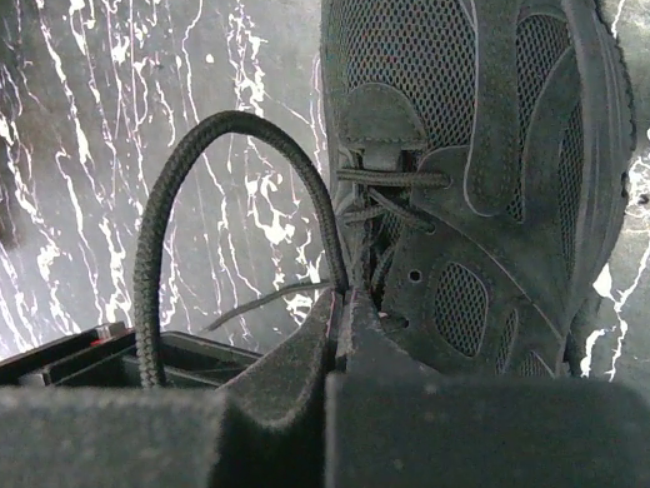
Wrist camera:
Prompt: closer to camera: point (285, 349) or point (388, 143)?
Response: Point (285, 349).

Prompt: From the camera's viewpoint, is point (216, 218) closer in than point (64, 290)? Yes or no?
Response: Yes.

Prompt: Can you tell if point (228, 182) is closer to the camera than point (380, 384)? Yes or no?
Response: No.

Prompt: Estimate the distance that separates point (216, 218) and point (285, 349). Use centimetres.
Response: 26.5 cm.

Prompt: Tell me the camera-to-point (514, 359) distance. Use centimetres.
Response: 17.4 cm.

